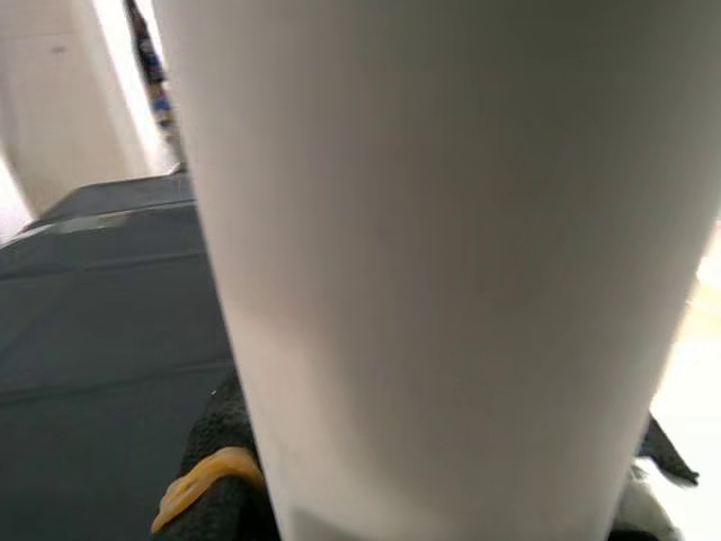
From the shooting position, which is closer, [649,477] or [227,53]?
[227,53]

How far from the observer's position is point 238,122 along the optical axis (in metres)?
0.044

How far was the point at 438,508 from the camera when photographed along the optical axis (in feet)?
0.205

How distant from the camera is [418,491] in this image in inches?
2.41

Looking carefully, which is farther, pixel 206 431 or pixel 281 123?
pixel 206 431

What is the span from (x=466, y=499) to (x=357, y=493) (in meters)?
0.015

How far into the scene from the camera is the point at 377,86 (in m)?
0.040

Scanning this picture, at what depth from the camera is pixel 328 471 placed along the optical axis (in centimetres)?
6.1

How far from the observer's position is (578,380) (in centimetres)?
5.4

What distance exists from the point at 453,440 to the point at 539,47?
0.044 meters

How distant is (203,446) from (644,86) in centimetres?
6.9

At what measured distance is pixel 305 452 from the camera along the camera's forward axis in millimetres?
61

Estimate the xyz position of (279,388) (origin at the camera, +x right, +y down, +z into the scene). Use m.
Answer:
(-0.010, 0.016, 0.058)

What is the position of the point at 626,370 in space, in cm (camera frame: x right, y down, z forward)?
(3.2, 1.3, 5.5)

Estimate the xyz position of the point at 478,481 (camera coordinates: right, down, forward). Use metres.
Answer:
(0.016, 0.028, 0.060)

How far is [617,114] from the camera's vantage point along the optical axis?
40mm

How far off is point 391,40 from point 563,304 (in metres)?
0.032

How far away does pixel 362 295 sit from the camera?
49 mm

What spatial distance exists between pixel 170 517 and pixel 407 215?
0.165 ft

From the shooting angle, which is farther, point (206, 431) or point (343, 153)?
point (206, 431)

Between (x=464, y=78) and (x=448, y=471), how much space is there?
0.155 ft
